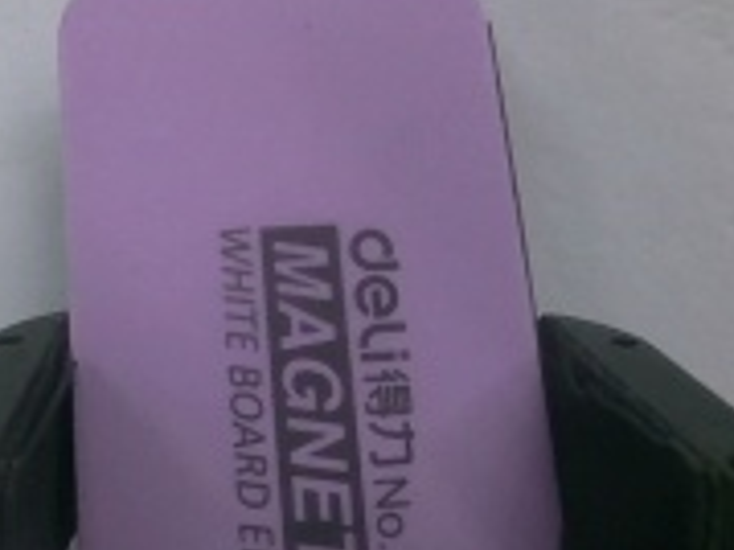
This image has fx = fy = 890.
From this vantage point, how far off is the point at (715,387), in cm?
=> 13.6 cm
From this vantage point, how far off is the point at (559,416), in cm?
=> 9.0 cm
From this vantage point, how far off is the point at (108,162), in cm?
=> 8.7 cm
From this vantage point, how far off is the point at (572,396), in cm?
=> 8.8 cm
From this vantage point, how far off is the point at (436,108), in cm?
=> 9.5 cm
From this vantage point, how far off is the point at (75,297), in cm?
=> 8.3 cm
